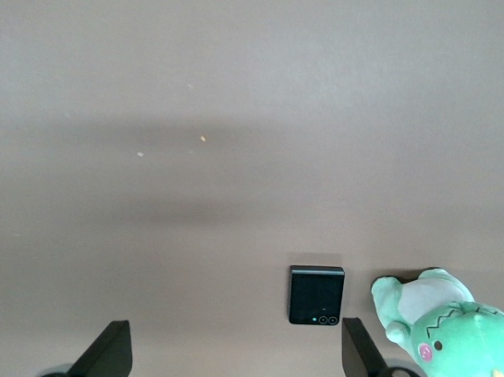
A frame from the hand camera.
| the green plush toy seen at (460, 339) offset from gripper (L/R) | right 7.7 inches |
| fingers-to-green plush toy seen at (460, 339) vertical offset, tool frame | down 3.6 inches |
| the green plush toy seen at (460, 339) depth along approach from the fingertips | 5.9 inches |
